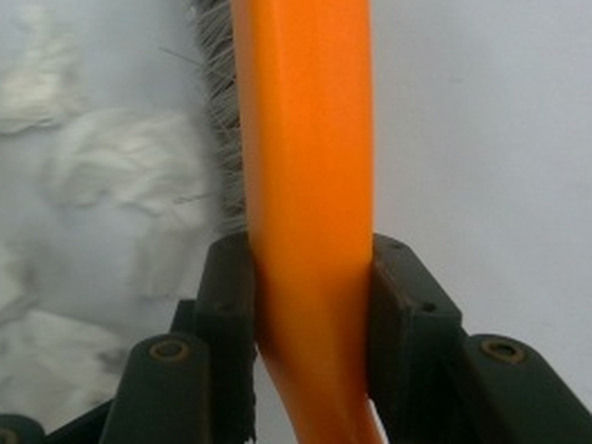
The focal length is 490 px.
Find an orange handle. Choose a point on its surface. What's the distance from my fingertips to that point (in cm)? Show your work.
Where the fingertips would meet: at (300, 274), depth ~ 11.2 cm
Orange handle: at (299, 16), depth ~ 8.0 cm
Ahead = object depth - fingertip depth = 8.0 - 11.2 = -3.2 cm
Right of the fingertips ~ -0.3 cm
Down from the fingertips ~ -4.4 cm
Distance = sqrt(ahead**2 + right**2 + down**2) = sqrt((-3.2)**2 + (-0.3)**2 + (-4.4)**2) = 5.4 cm
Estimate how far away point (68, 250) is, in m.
0.155
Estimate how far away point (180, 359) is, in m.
0.070
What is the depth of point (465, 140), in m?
0.173
